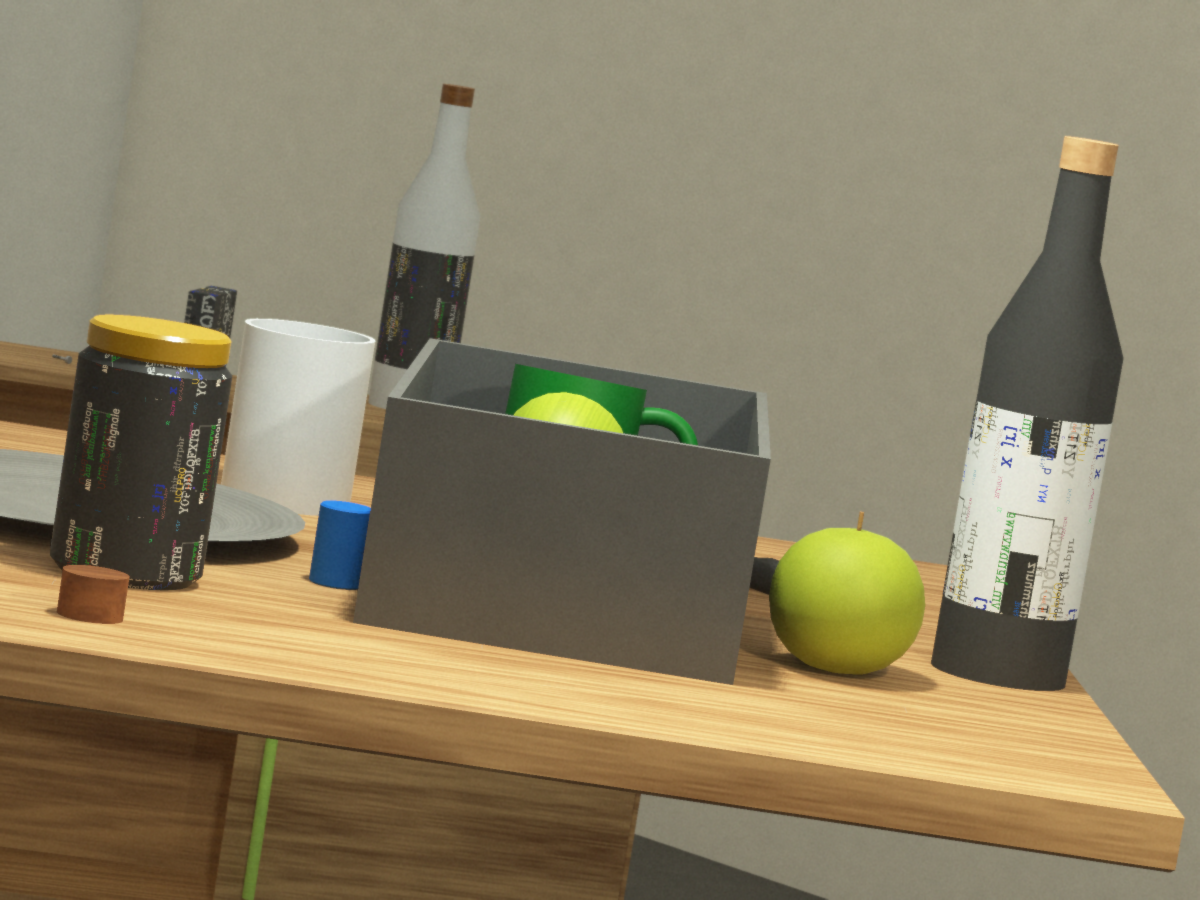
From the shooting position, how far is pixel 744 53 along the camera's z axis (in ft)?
17.977

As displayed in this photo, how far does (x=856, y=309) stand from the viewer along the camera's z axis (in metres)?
5.369

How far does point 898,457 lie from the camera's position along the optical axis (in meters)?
5.328

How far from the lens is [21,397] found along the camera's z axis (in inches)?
153.70

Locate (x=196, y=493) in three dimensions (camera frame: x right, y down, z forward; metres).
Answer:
(-0.210, 0.023, 2.183)

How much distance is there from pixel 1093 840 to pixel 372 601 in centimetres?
40.2

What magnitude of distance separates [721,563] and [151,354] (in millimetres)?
313

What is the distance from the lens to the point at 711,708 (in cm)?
210.7

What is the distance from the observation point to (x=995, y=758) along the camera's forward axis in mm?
2096

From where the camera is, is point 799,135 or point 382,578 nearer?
point 382,578

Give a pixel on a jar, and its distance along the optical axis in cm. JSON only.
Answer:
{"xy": [143, 450], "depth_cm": 216.3}

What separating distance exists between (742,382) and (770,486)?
0.469 ft

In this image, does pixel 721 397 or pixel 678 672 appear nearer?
pixel 678 672

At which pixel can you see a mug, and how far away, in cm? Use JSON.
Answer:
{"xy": [298, 413], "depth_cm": 249.8}

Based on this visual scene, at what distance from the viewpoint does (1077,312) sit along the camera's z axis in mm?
2287

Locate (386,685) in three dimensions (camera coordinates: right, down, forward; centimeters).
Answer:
(-10.3, 11.4, 203.2)

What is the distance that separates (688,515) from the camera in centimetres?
216.9

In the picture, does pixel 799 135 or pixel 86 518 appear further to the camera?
pixel 799 135

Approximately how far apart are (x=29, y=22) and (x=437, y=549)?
3955 millimetres
